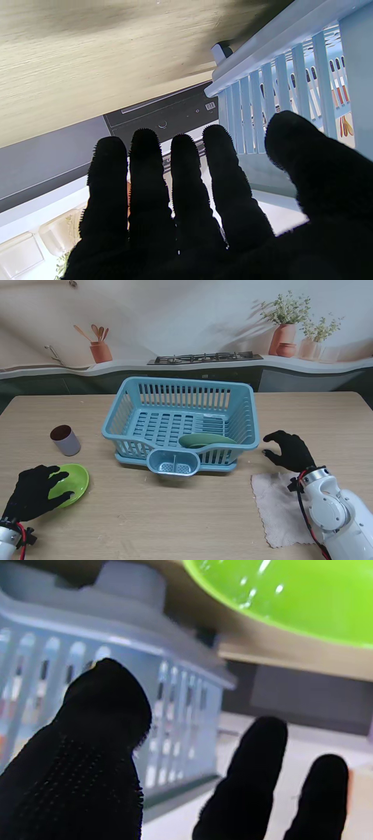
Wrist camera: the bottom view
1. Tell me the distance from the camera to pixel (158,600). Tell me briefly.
Approximately 12.6 in.
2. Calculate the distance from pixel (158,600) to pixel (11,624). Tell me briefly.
approx 4.3 in
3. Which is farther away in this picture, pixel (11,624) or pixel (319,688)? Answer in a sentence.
Pixel (319,688) sits farther back.
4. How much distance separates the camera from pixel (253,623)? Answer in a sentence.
The camera is 15.8 in from pixel (253,623).
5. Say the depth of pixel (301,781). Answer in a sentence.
I'd estimate 24.7 in.
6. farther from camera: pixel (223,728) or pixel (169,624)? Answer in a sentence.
I think pixel (223,728).
